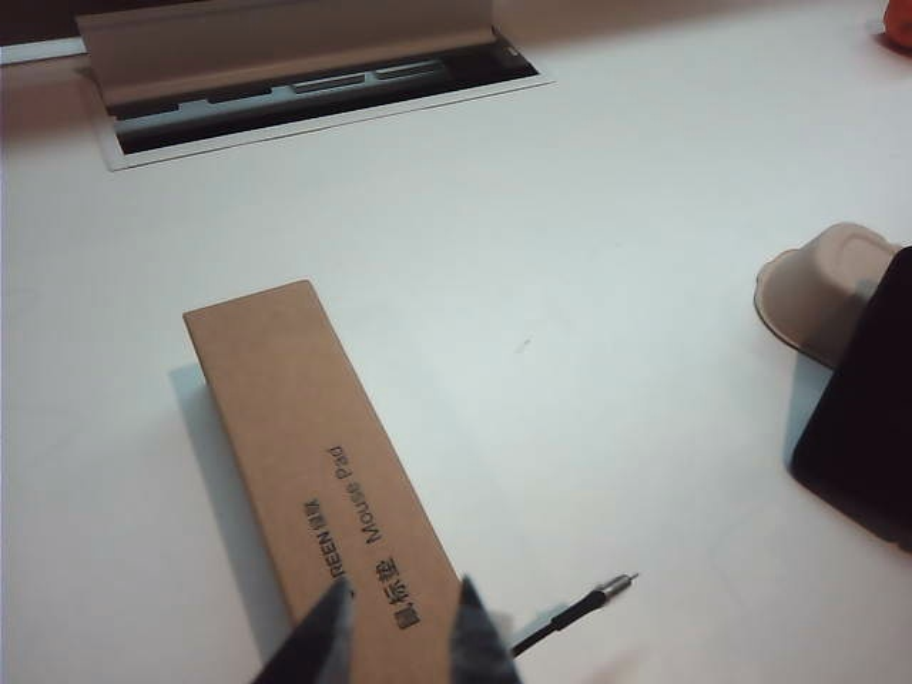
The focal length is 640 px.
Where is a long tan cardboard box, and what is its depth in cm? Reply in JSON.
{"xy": [337, 506], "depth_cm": 28.0}
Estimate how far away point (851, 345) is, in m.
0.41
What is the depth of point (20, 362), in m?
0.37
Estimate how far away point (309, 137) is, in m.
0.53
